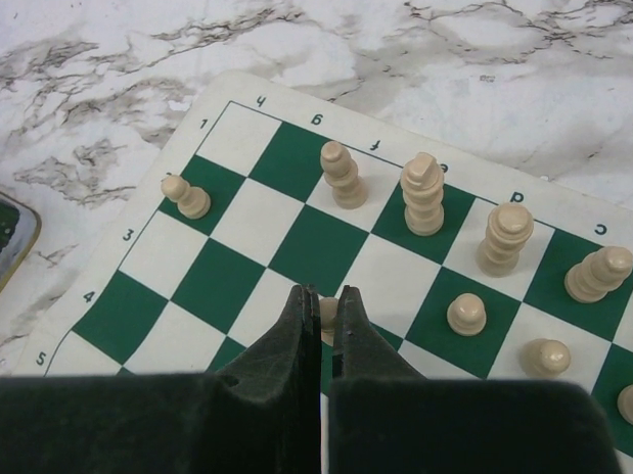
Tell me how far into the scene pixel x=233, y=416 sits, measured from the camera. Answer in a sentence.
The camera is 4.2 centimeters from pixel x=233, y=416.
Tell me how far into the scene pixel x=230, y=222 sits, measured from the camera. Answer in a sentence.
The camera is 23.2 centimeters from pixel x=230, y=222.
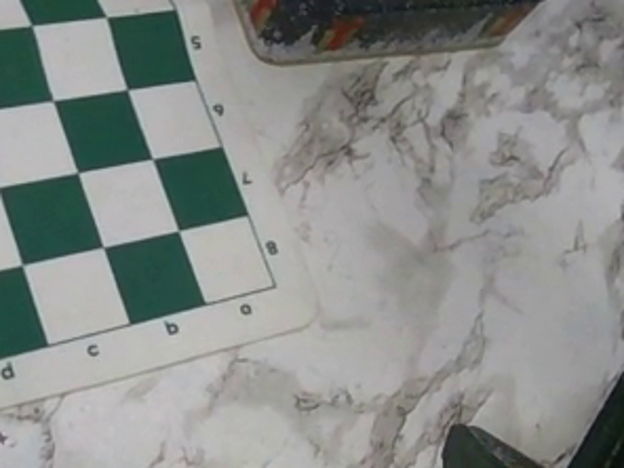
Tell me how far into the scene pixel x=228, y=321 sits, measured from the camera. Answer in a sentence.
The camera is 41.0 centimeters from pixel x=228, y=321.
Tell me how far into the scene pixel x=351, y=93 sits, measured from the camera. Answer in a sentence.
The camera is 49.7 centimeters from pixel x=351, y=93.
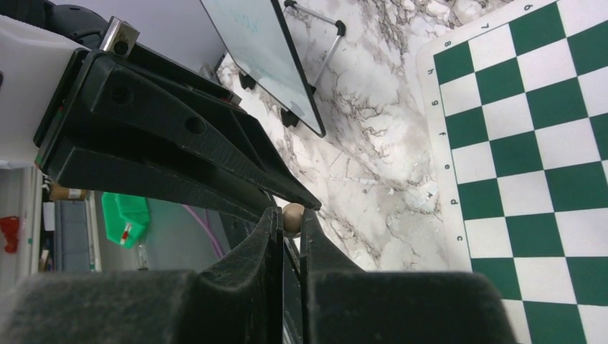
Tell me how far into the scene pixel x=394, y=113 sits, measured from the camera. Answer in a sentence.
The camera is 37.9 centimeters from pixel x=394, y=113.
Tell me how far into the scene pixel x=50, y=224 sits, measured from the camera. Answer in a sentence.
The camera is 185.4 centimeters from pixel x=50, y=224.
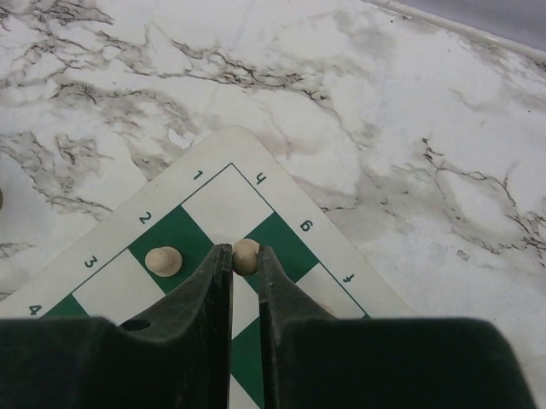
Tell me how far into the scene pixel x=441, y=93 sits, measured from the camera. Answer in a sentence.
The camera is 23.2 centimeters from pixel x=441, y=93.
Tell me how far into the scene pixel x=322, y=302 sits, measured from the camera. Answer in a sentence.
The camera is 20.0 centimeters from pixel x=322, y=302.
